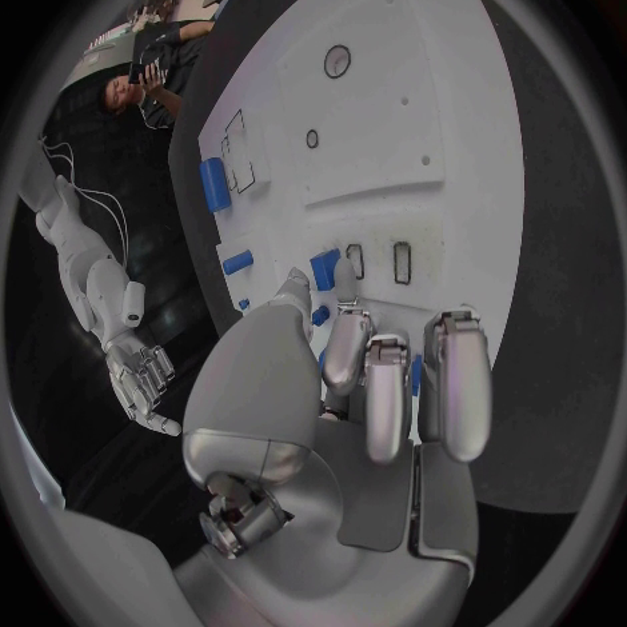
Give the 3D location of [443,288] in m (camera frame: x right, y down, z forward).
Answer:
(0.083, -0.013, 0.099)

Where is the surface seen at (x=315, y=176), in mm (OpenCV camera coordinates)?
(1, -81, 122)

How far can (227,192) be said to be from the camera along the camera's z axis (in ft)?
0.647

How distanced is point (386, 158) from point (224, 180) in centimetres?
19.5

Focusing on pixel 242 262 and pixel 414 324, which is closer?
pixel 414 324

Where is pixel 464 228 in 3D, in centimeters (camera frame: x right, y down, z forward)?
(8.7, -4.0, 7.9)

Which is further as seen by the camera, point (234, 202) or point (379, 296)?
point (234, 202)

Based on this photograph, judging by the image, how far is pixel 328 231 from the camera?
131 mm

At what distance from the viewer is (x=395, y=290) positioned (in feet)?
0.378

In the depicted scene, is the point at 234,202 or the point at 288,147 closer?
the point at 288,147

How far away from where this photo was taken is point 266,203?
0.559ft

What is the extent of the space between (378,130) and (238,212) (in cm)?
18.0

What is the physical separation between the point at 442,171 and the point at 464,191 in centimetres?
1.7

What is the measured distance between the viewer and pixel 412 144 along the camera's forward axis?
0.076 metres

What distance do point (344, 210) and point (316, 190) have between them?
0.080 ft

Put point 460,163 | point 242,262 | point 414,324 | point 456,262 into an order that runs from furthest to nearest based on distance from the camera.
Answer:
1. point 242,262
2. point 414,324
3. point 456,262
4. point 460,163

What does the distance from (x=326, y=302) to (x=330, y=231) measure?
0.055 m

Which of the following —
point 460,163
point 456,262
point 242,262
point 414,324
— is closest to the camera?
point 460,163

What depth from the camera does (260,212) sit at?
0.179 metres

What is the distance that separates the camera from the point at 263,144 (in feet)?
0.472

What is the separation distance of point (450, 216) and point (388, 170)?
4.3cm

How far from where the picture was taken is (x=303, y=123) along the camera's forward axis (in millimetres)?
111

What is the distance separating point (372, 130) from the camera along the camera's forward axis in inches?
3.38
